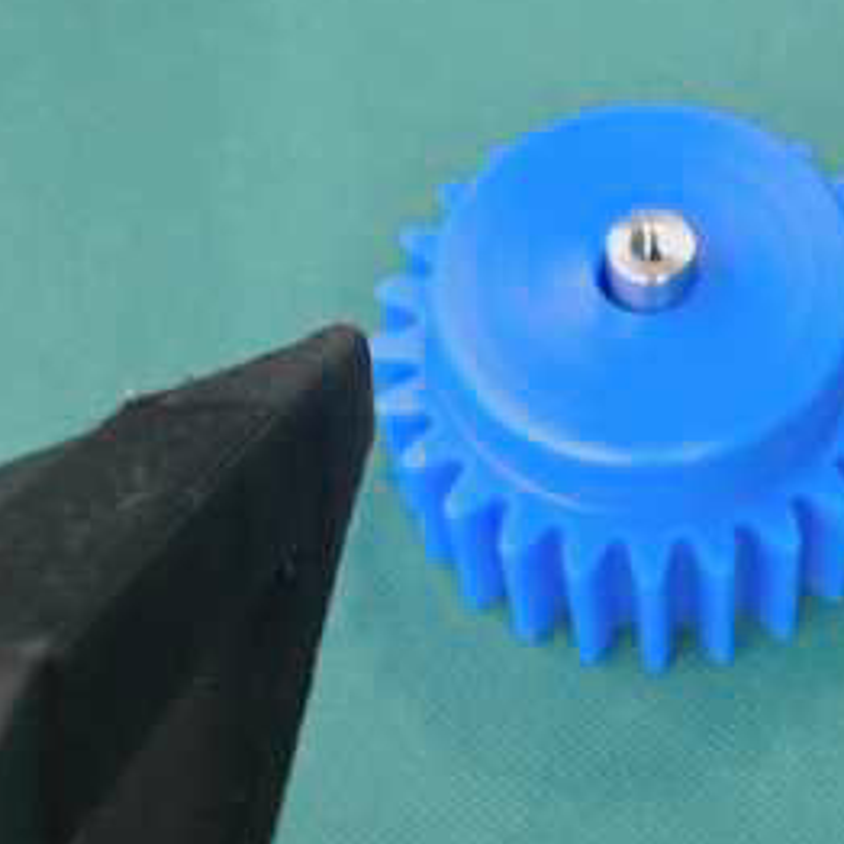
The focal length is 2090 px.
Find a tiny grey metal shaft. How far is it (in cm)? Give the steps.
Pixel: (649, 259)
Opposite edges: (604, 260), (700, 260)
Size in the image = 700 - 604 = 96 px
Actual size: about 1.3 cm
Depth = focal length * actual size / size in the image = 2090 * 1.3 / 96 = 28.3 cm
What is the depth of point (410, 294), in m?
0.295
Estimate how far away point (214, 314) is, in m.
0.333
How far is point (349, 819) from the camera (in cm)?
28.8
